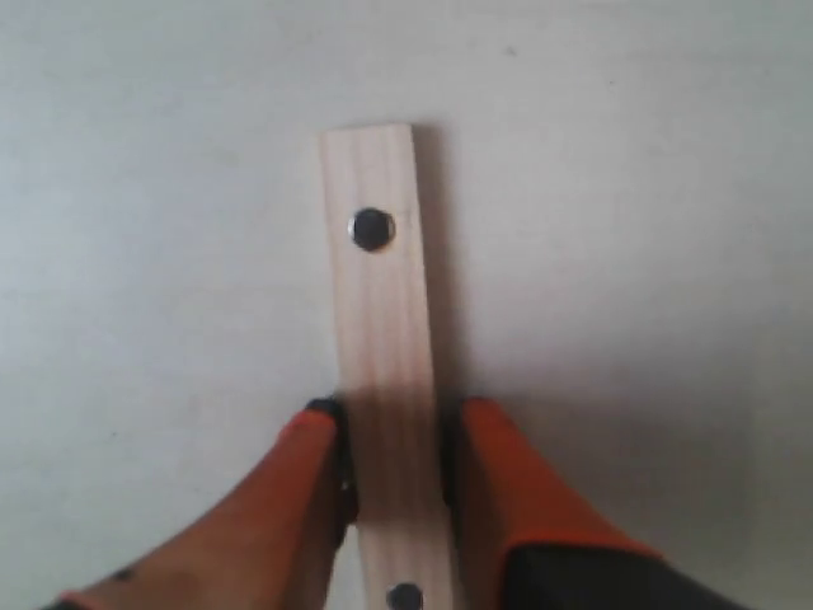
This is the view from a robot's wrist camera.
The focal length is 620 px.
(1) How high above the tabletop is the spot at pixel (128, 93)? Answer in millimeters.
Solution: 0 millimetres.
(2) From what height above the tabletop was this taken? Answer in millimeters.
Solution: 115 millimetres.
